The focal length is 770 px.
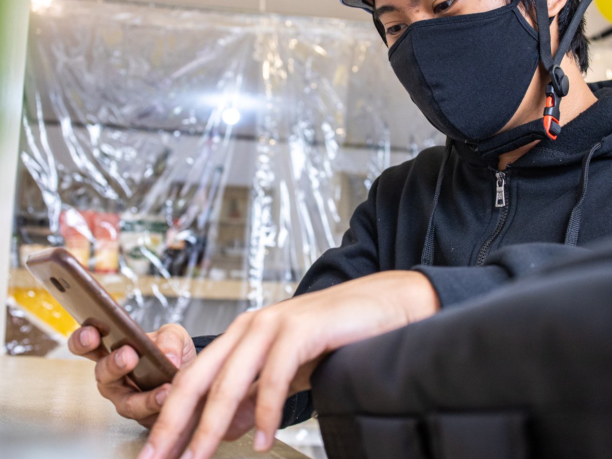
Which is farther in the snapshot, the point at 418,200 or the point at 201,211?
the point at 201,211

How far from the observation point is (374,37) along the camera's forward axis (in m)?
2.89

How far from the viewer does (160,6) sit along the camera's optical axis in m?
2.79

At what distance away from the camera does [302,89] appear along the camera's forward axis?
292 centimetres

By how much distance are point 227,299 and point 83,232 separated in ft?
1.97

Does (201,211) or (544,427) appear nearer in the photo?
(544,427)

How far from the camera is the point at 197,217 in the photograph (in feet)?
9.52

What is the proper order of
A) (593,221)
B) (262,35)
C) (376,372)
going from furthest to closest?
(262,35) → (593,221) → (376,372)

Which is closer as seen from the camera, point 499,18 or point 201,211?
point 499,18

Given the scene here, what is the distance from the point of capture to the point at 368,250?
4.12 feet

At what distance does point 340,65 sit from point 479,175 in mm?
1861

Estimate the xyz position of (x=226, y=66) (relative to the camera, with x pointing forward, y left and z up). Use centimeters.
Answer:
(291, 31, 63)

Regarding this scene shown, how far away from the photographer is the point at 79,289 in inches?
22.9

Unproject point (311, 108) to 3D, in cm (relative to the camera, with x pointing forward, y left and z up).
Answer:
(294, -2, 47)

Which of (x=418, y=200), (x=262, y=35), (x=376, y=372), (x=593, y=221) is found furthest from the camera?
(x=262, y=35)

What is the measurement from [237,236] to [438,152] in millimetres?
1715

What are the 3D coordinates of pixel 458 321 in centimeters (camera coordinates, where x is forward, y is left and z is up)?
(33, -6, -4)

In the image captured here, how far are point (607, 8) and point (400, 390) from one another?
10.5ft

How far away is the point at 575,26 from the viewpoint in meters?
1.08

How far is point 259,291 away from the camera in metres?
2.92

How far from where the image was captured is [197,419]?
51 cm

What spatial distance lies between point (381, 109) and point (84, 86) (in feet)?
3.78

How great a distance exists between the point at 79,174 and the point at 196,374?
2.49 meters
